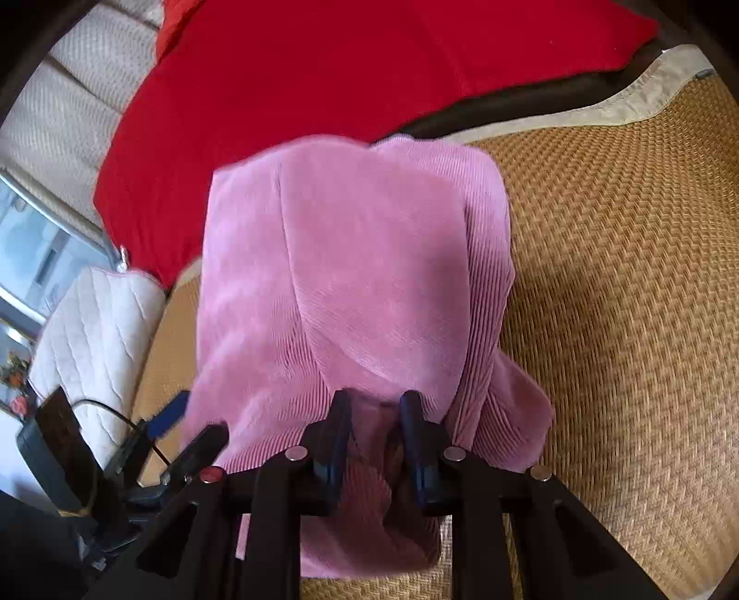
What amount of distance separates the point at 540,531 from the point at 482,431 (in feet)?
0.22

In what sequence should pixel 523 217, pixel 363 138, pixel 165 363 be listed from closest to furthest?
pixel 523 217
pixel 363 138
pixel 165 363

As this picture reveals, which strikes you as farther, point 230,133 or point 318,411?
point 230,133

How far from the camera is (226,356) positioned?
146mm

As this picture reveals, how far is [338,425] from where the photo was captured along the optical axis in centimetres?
9.1

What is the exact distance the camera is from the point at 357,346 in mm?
126

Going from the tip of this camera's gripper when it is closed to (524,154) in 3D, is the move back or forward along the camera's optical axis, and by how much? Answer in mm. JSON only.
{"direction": "forward", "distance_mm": 55}

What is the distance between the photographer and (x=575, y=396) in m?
0.11

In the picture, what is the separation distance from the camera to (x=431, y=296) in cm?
12.1

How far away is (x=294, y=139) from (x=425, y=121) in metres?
0.20

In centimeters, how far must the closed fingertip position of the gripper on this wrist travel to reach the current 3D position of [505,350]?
7.7

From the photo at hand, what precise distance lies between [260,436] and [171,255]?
2.213 ft

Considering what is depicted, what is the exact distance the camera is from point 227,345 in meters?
0.15

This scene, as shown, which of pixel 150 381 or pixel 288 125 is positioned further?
pixel 150 381

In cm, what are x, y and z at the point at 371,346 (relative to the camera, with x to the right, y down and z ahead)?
(-0.1, 1.0, 12.4)

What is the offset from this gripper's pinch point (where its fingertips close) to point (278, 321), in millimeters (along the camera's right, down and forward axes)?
(-50, -38, 12)

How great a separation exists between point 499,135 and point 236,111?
0.43 metres

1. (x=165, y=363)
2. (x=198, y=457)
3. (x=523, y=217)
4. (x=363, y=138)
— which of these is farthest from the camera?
(x=165, y=363)

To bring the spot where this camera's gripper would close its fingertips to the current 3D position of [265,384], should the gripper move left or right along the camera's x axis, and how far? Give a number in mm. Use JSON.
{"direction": "left", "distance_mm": 54}

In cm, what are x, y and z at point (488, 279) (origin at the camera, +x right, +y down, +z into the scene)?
(5.5, -2.1, 12.7)

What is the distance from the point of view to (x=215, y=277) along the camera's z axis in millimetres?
171

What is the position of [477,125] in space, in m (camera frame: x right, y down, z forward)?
(0.122, -0.234, 0.259)

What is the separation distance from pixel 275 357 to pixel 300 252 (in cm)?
5.6

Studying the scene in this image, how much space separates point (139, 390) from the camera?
0.47 metres

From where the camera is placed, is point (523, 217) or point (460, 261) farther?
point (523, 217)

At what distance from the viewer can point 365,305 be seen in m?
0.13

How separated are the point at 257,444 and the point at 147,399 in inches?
19.78
